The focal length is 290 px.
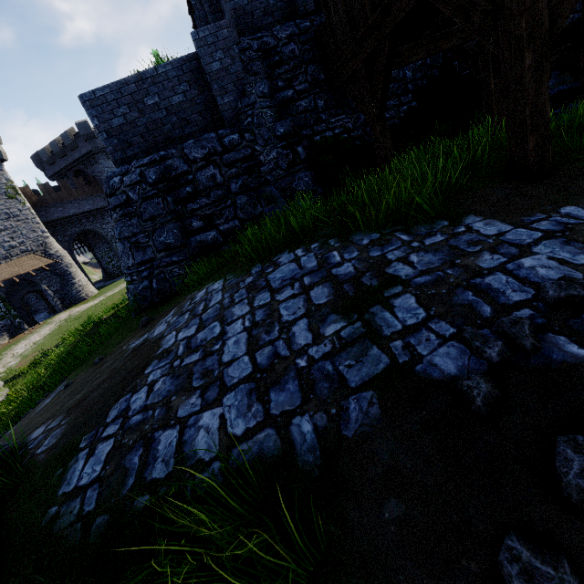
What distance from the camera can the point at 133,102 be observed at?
25.7 ft

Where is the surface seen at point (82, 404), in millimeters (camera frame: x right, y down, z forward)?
(-2461, 1324, 3432)

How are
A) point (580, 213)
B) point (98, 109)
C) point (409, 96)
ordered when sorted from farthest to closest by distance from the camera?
point (409, 96) > point (98, 109) > point (580, 213)

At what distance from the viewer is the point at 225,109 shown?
26.3 feet

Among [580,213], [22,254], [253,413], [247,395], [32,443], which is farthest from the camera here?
[22,254]

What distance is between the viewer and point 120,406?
2.84 metres

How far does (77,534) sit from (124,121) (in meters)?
9.22

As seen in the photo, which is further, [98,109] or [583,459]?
[98,109]

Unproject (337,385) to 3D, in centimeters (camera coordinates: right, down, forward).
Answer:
(32, 66, 207)

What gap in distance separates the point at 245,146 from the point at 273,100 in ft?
5.05

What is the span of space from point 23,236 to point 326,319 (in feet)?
115

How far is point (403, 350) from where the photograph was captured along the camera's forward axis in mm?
2061

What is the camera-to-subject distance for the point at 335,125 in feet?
28.1

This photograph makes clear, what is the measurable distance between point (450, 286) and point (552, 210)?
153 cm

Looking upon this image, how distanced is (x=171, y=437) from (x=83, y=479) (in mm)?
767

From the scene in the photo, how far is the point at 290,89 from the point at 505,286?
848 cm

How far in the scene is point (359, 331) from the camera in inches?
93.2

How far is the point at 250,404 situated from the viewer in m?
2.21

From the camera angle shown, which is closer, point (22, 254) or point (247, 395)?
point (247, 395)

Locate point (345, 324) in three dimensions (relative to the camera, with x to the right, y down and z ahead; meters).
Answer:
(0.46, 0.28, 2.49)

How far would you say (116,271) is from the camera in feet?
129

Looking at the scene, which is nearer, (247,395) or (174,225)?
(247,395)

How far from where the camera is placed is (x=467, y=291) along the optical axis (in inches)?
88.6
